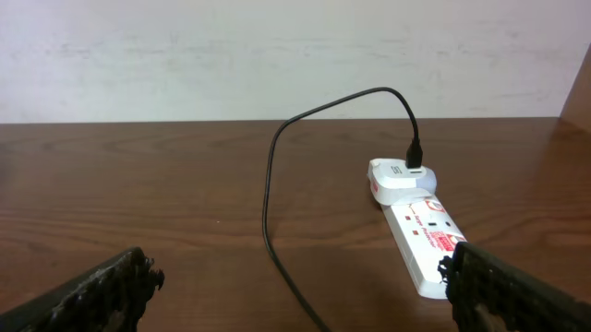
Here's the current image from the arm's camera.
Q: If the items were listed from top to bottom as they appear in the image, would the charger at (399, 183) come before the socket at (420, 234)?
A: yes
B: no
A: A
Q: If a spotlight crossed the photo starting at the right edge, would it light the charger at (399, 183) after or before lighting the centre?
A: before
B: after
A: A
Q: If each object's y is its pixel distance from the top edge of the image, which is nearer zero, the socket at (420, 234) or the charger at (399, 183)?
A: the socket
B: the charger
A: B
